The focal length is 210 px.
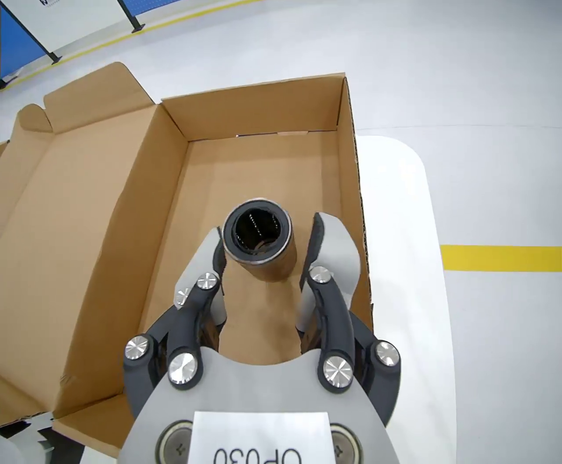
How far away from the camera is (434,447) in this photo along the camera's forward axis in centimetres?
14.4

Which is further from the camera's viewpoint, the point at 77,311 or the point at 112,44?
the point at 112,44

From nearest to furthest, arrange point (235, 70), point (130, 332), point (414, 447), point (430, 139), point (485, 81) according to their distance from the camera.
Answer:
point (414, 447), point (130, 332), point (430, 139), point (485, 81), point (235, 70)

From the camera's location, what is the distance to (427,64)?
1.030m

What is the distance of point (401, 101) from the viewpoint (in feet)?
3.189

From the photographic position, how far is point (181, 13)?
1952 mm

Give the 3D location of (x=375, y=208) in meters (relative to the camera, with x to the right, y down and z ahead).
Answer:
(0.118, -0.023, 0.235)

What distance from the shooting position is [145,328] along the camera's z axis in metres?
0.211

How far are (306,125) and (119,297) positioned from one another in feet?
0.885

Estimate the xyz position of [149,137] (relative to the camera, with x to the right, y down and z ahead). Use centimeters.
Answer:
(-13.4, -10.2, 23.1)

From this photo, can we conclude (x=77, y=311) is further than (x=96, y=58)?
No

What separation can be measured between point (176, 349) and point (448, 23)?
2057mm

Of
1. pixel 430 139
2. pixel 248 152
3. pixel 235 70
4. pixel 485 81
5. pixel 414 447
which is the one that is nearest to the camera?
pixel 414 447

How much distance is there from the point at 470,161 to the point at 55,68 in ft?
12.661

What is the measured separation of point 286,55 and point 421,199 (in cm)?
160.6

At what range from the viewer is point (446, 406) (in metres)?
0.153

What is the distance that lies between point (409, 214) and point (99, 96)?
1.310 ft

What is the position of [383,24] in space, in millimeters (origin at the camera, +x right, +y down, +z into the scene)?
(742, -1337, 1237)

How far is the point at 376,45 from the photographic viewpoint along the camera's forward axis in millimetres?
1170

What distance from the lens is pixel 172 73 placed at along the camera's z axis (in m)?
1.578

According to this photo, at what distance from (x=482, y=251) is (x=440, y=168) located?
1.149 feet

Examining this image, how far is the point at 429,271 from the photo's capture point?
194 millimetres

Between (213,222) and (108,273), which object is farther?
(213,222)
